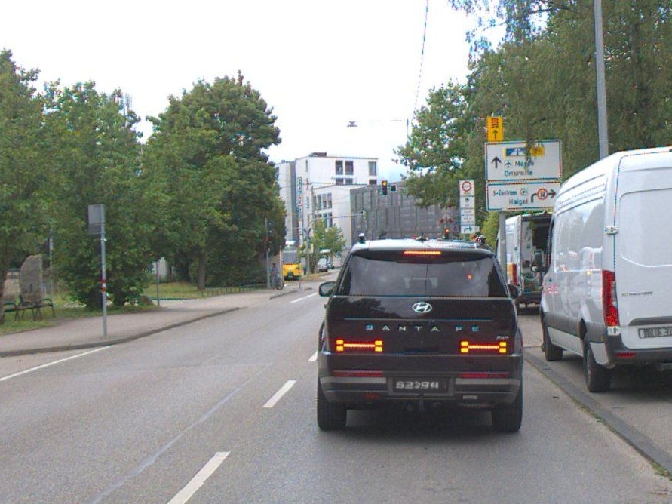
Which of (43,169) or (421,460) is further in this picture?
(43,169)

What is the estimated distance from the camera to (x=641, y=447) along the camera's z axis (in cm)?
1023

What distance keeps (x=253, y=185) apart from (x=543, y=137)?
35.8 metres

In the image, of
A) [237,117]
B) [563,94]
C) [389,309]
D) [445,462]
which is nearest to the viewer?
[445,462]

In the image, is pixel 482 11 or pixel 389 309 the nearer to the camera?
pixel 389 309

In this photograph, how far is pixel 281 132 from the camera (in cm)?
6953

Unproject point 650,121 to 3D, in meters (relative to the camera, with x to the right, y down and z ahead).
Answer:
(7.27, -2.87, 27.73)

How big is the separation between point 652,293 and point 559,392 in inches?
92.3

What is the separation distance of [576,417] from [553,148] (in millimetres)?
20017

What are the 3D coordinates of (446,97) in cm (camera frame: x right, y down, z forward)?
(652, -871, 7190)

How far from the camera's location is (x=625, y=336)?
12737 mm

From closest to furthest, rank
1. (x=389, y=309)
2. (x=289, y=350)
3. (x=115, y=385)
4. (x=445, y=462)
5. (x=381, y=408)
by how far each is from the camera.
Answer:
(x=445, y=462)
(x=389, y=309)
(x=381, y=408)
(x=115, y=385)
(x=289, y=350)

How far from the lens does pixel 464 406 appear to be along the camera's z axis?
1052cm

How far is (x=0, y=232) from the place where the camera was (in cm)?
3159

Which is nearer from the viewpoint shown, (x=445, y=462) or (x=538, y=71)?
(x=445, y=462)

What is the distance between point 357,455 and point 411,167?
202 ft

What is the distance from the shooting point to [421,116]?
238 feet

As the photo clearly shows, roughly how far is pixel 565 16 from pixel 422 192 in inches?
1493

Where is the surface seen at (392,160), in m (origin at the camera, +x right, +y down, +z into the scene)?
(3.34, -5.13, 71.80)

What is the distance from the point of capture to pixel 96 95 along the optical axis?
4062 centimetres

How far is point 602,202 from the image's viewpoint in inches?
529

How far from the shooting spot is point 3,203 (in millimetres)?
30464

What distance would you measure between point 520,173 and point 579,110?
3716mm
